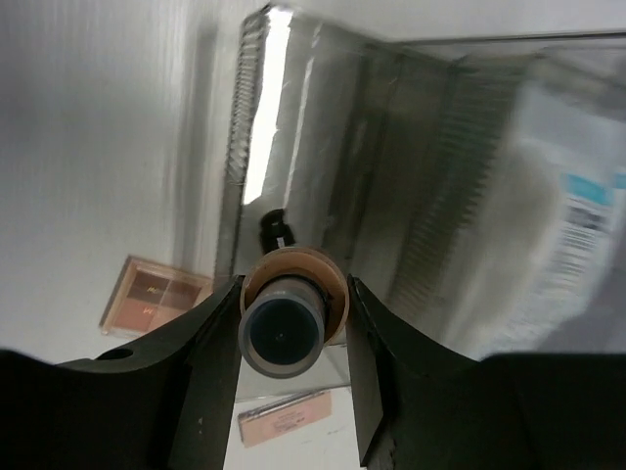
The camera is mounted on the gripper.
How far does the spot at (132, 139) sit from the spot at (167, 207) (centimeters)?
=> My estimate is 5.4 centimeters.
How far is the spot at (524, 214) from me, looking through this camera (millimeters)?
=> It's about 187 millimeters away.
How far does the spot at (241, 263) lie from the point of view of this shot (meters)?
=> About 0.333 meters from the camera.
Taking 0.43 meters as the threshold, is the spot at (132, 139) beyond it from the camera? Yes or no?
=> no
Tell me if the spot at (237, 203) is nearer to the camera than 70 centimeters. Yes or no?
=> yes
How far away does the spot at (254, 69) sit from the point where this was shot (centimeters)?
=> 27.3 centimeters or so.
